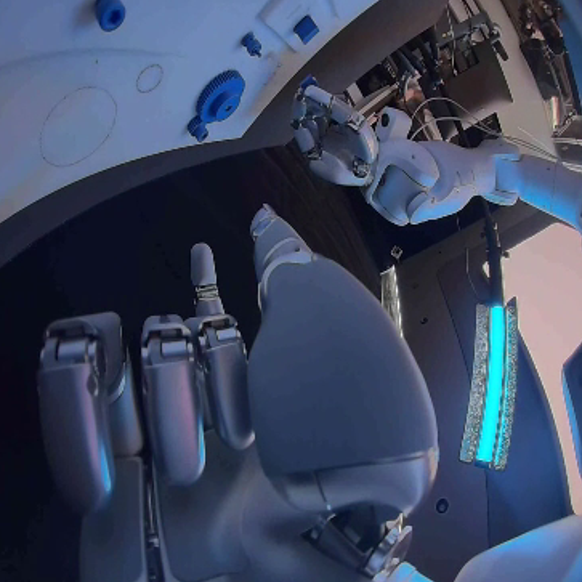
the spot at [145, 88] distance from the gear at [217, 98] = 0.089 m
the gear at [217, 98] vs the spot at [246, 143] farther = the spot at [246, 143]
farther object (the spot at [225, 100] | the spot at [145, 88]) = the spot at [225, 100]
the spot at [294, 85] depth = 0.334 m
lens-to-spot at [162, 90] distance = 0.135 m
